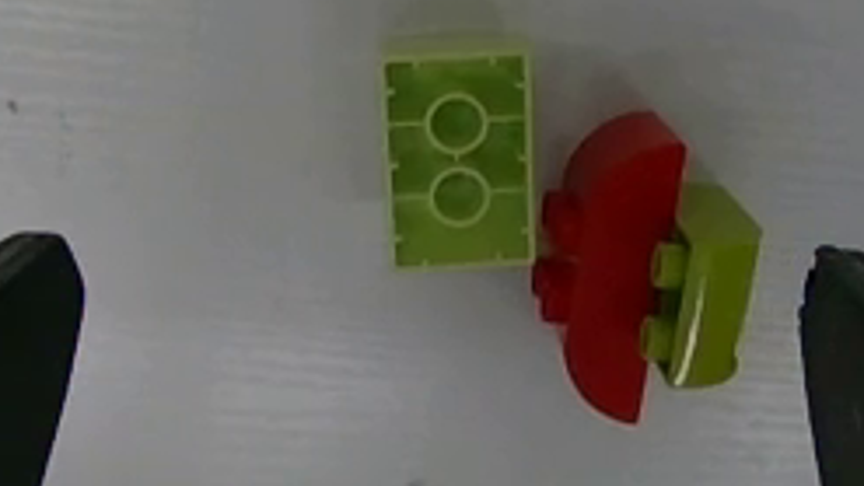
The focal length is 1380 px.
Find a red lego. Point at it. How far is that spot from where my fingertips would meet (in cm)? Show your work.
Where the fingertips would meet: pixel (423, 271), depth ≈ 14.9 cm
Red lego: pixel (606, 218), depth ≈ 28.6 cm
Ahead = object depth - fingertip depth = 28.6 - 14.9 = 13.7 cm
Right of the fingertips ≈ 3.3 cm
Down from the fingertips ≈ 0.4 cm
Straight-line distance = √(ahead² + right² + down²) = √(13.7² + 3.3² + 0.4²) = 14.1 cm
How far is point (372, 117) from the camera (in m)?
0.308
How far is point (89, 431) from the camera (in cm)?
31.9
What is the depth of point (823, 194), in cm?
32.3
